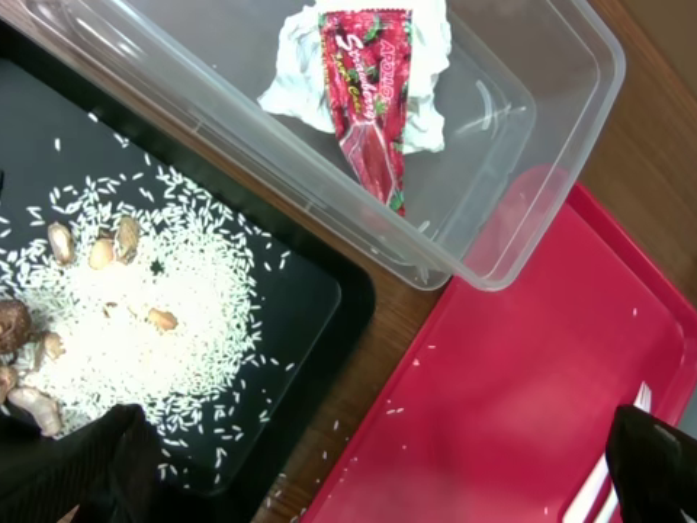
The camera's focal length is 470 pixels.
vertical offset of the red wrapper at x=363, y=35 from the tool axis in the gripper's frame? Up by 0.070 metres.
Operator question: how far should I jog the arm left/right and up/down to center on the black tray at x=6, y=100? Left by 0.203 metres and up by 0.040 metres.
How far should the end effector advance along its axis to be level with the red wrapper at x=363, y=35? ~0.247 metres.
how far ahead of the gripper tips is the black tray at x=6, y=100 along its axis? ~0.194 metres.
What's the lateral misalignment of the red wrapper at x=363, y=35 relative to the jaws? Left by 0.011 metres.
